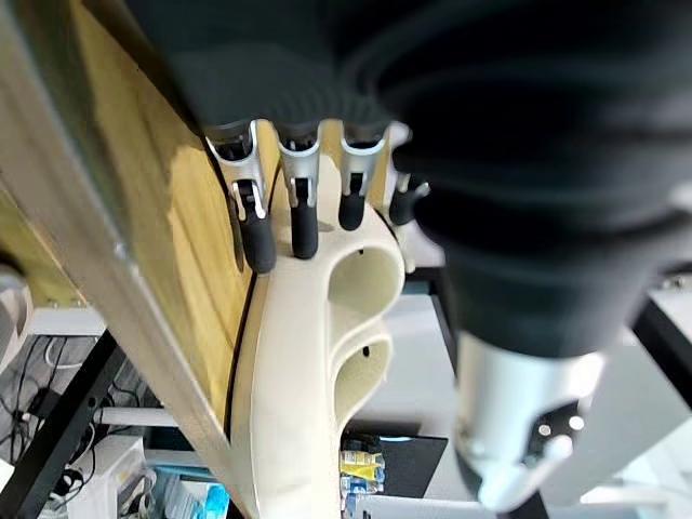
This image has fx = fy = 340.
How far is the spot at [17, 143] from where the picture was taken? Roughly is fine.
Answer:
6 cm.
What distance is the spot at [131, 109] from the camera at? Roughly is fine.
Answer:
8 cm.
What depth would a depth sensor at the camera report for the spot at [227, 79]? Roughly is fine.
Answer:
7 cm.
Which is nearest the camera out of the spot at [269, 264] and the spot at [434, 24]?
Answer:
The spot at [434, 24].
